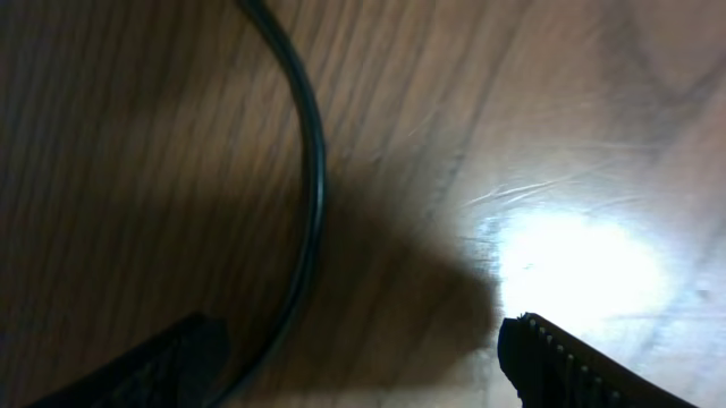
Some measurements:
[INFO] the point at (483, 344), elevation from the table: 0.0 centimeters
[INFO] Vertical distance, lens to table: 9.7 centimeters
